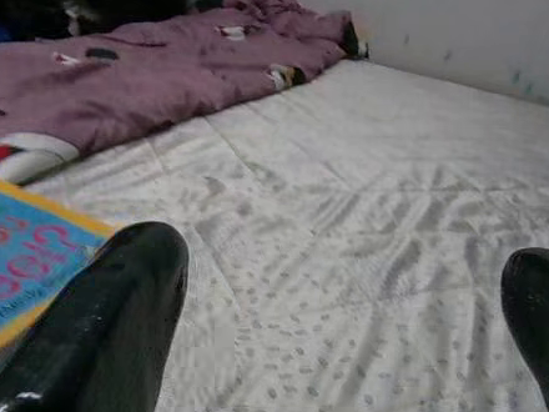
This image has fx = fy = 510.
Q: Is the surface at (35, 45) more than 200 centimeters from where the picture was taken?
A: No.
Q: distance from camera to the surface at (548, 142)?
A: 89.4 centimeters.
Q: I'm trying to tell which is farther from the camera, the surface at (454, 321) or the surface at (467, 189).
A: The surface at (467, 189).
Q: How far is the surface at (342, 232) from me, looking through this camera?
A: 47.1 centimeters.
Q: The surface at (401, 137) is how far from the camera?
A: 78.5 centimeters.
